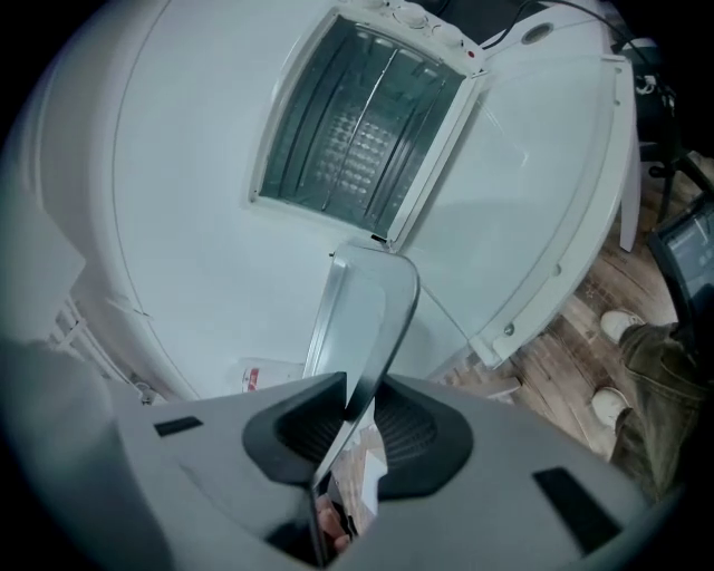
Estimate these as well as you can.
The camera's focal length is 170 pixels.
How far off is pixel column 406, row 432 from whoever took this picture?
(A) 68 millimeters
(B) 96 millimeters
A
How far are pixel column 406, row 432 and pixel column 372, row 396 from each other?
(A) 57 millimeters
(B) 219 millimeters
(C) 29 millimeters
(D) 112 millimeters
C
Do you think pixel column 272, row 144 or pixel column 377, row 175 is closer to the camera?
(A) pixel column 272, row 144
(B) pixel column 377, row 175
A
Need the farther of pixel column 315, row 283 and pixel column 372, row 396 from the camera.
(A) pixel column 315, row 283
(B) pixel column 372, row 396
A
Pixel column 447, row 249 — depth?
(A) 808 millimeters
(B) 177 millimeters
(C) 378 millimeters
B
